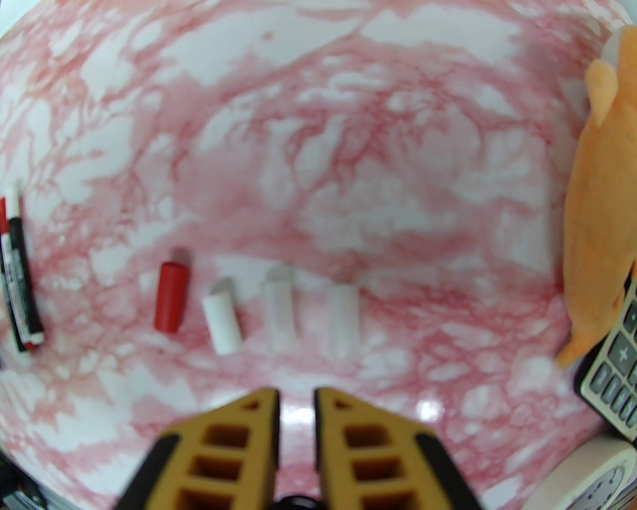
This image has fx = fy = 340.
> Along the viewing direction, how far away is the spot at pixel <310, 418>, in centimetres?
about 16.6 centimetres
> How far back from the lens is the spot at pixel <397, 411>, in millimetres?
about 157 millimetres
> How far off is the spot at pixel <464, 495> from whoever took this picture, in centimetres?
about 3.7 centimetres
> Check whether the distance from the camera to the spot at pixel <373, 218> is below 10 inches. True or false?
true
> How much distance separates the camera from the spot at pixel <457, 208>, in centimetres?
about 15.5 centimetres
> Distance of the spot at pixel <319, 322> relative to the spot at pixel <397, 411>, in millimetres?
about 68 millimetres
